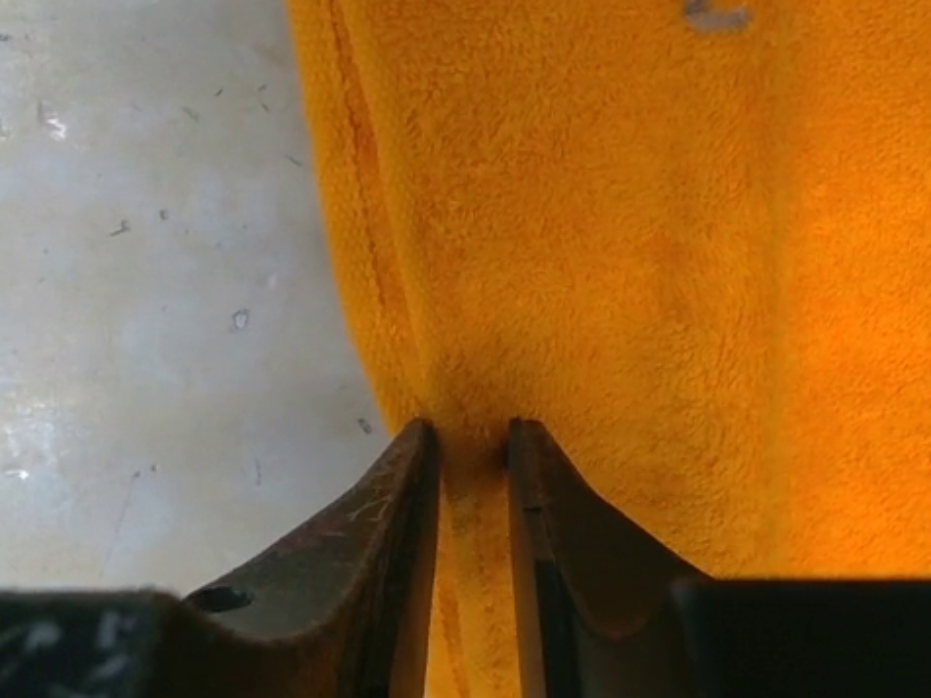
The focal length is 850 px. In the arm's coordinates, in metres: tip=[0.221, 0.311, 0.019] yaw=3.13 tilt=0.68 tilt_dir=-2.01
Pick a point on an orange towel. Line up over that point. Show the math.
Orange towel: at (652, 192)
Going straight down, the gripper lands at: (476, 436)
Gap right in the image ≈ 0.028 m
Gap up in the image ≈ 0.043 m
Image right, in the arm's axes = (cos(yaw), sin(yaw)) = (cos(3.13), sin(3.13)) = (-1.000, 0.012)
Image up, in the arm's axes = (-sin(yaw), cos(yaw)) = (-0.012, -1.000)
Move = gap right * image right + gap up * image up = 0.028 * (-1.000, 0.012) + 0.043 * (-0.012, -1.000) = (-0.029, -0.043) m
Target = tip + move = (0.221, 0.311) + (-0.029, -0.043) = (0.192, 0.268) m
Distance to move = sqrt((-0.029)^2 + (-0.043)^2) = 0.052 m
Lined up before moving (within 0.02 m)? 0.052 >= 0.02, so no
